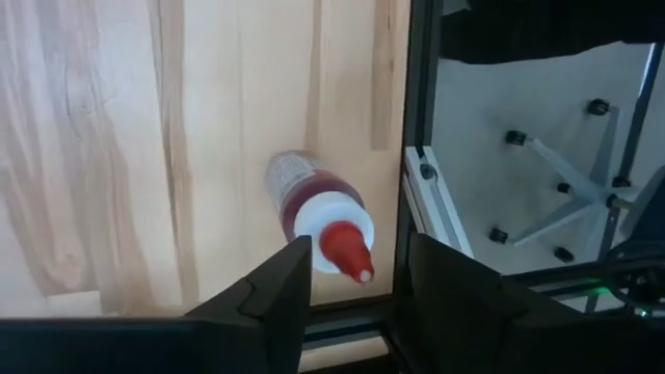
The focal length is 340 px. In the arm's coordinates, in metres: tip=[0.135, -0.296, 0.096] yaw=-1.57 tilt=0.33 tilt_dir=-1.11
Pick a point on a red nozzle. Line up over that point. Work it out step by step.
Red nozzle: at (349, 249)
Where the gripper would land: (362, 245)
Offset right in the image: about -0.004 m
Offset up in the image: about -0.001 m
Image right, in the arm's axes = (cos(yaw), sin(yaw)) = (cos(-1.57), sin(-1.57)) = (0.001, -1.000)
Image up, in the arm's axes = (-sin(yaw), cos(yaw)) = (1.000, 0.001)
Move = offset right * image right + offset up * image up = -0.004 * (0.001, -1.000) + (-0.001) * (1.000, 0.001) = (-0.001, 0.004) m
New position = tip + move = (0.135, -0.296) + (-0.001, 0.004) = (0.134, -0.292) m
Distance to move = sqrt((-0.001)^2 + 0.004^2) = 0.004 m
Lined up before the move (within 0.02 m)? 0.004 < 0.02, so yes
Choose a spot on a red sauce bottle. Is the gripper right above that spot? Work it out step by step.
Red sauce bottle: at (312, 203)
Where the gripper would land: (362, 245)
Offset right in the image: about -0.011 m
Offset up in the image: about 0.010 m
Image right, in the arm's axes = (cos(yaw), sin(yaw)) = (cos(-1.57), sin(-1.57)) = (0.001, -1.000)
Image up, in the arm's axes = (-sin(yaw), cos(yaw)) = (1.000, 0.001)
Move = offset right * image right + offset up * image up = -0.011 * (0.001, -1.000) + 0.010 * (1.000, 0.001) = (0.010, 0.011) m
New position = tip + move = (0.135, -0.296) + (0.010, 0.011) = (0.145, -0.285) m
Distance to move = sqrt(0.010^2 + 0.011^2) = 0.015 m
Lined up (within 0.02 m)? 0.015 < 0.02, so yes
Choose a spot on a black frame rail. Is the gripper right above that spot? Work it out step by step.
Black frame rail: at (419, 104)
Where the gripper would land: (362, 245)
Offset right in the image: about 0.082 m
Offset up in the image: about 0.051 m
Image right, in the arm's axes = (cos(yaw), sin(yaw)) = (cos(-1.57), sin(-1.57)) = (0.001, -1.000)
Image up, in the arm's axes = (-sin(yaw), cos(yaw)) = (1.000, 0.001)
Move = offset right * image right + offset up * image up = 0.082 * (0.001, -1.000) + 0.051 * (1.000, 0.001) = (0.051, -0.082) m
New position = tip + move = (0.135, -0.296) + (0.051, -0.082) = (0.186, -0.378) m
Distance to move = sqrt(0.051^2 + (-0.082)^2) = 0.097 m
Lined up (within 0.02 m)? 0.097 >= 0.02, so no
